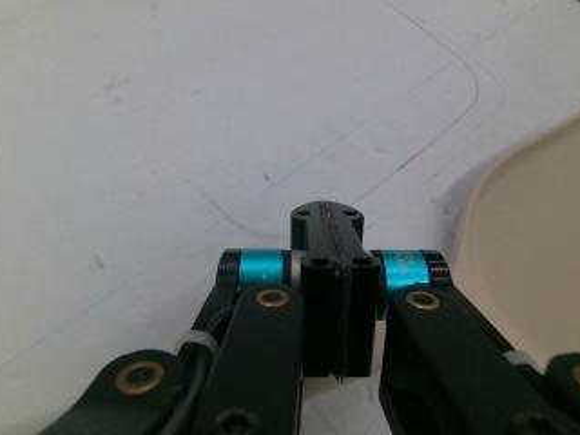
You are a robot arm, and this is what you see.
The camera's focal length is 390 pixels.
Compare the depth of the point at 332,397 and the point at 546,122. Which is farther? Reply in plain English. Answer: Comparing the point at 332,397 with the point at 546,122, the object at greater depth is the point at 546,122.
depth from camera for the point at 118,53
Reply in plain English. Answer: The camera depth at the point at 118,53 is 173 millimetres.
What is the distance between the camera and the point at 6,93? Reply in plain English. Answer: The distance between the lens and the point at 6,93 is 157 millimetres.
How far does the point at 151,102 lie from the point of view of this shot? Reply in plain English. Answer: The point at 151,102 lies at roughly 162 millimetres from the camera.
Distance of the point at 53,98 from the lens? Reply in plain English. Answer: The point at 53,98 lies at roughly 158 millimetres from the camera.
